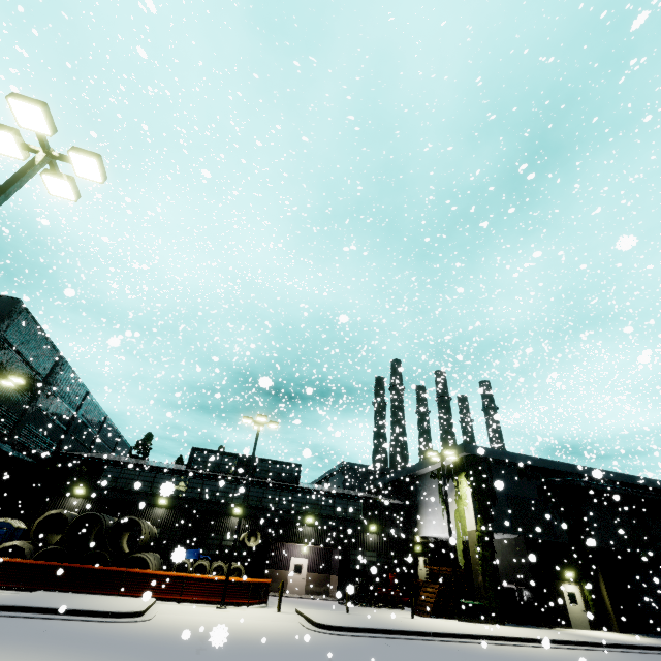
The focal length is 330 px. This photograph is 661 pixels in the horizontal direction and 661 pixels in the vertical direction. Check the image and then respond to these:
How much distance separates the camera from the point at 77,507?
24.7 metres

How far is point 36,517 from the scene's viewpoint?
2384 cm

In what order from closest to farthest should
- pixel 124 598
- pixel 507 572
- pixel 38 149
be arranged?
pixel 38 149 → pixel 124 598 → pixel 507 572

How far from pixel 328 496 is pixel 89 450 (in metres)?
29.4

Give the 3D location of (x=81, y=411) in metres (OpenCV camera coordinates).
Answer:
(-25.82, 8.39, 34.22)

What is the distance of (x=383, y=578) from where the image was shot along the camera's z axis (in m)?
28.0

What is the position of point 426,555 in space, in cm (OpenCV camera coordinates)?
(1008, 2370, 3488)

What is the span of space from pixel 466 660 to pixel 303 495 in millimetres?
19502

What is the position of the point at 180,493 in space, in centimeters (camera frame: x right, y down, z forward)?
(-1237, 1339, 2720)

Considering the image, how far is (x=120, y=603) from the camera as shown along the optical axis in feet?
47.9

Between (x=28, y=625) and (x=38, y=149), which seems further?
(x=28, y=625)

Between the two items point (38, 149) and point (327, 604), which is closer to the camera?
point (38, 149)

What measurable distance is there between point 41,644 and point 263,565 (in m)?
20.0

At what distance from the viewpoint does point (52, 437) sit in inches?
1199

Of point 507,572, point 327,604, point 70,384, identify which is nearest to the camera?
point 327,604

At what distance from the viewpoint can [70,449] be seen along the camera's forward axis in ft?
113

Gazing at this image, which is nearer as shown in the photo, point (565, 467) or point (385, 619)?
point (385, 619)

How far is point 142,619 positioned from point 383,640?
9865 millimetres

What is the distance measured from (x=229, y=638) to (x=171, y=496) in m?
17.9

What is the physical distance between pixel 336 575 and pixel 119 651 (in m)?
22.5

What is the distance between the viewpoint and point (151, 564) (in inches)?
743

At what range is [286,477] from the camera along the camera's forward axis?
3300 centimetres

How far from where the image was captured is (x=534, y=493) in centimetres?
2633
